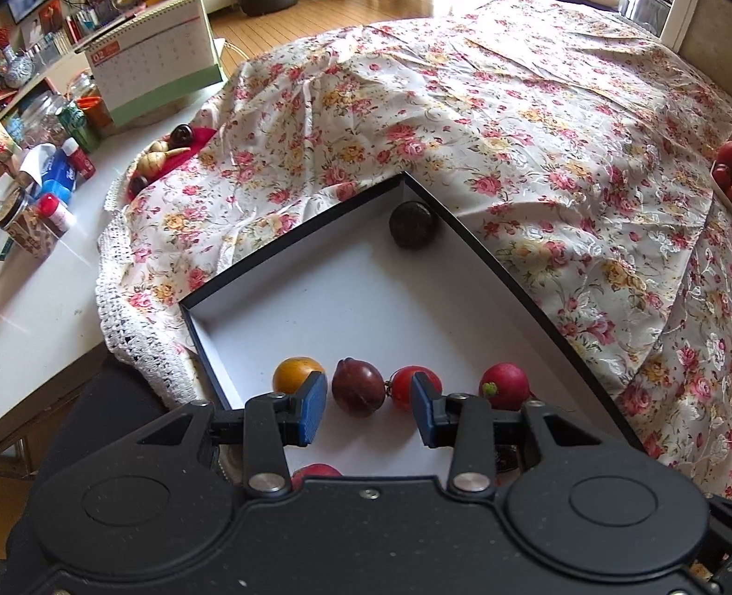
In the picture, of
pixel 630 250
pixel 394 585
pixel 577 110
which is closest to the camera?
pixel 394 585

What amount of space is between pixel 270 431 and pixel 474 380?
191 mm

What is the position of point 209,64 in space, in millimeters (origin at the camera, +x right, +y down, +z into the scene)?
(-302, -446, 505)

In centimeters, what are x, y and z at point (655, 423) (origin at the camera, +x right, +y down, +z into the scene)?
(23.0, 10.0, 19.0)

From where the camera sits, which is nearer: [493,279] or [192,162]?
[493,279]

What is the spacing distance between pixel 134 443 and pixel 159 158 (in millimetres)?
544

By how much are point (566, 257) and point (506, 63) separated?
1.137ft

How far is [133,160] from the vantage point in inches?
18.26

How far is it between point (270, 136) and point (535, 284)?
1.241 ft

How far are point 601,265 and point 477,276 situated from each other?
0.109 meters

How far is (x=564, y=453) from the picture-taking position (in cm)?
6.3

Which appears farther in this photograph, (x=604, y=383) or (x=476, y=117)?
(x=476, y=117)

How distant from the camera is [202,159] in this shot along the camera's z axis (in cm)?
42.0

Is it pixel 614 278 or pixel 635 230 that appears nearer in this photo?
pixel 614 278

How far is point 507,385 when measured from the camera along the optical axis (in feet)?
0.673

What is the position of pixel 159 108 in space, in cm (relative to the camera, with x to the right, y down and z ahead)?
(-42.3, -38.6, 54.0)

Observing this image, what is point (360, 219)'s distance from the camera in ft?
0.946

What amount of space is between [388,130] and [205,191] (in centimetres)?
23.9

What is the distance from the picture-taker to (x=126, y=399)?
18.6 cm

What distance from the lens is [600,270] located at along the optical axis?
0.237 meters

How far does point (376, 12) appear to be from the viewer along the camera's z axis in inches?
59.11

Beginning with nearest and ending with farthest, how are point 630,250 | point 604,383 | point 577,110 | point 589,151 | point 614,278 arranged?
1. point 604,383
2. point 614,278
3. point 630,250
4. point 589,151
5. point 577,110

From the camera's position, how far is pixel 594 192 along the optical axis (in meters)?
0.270
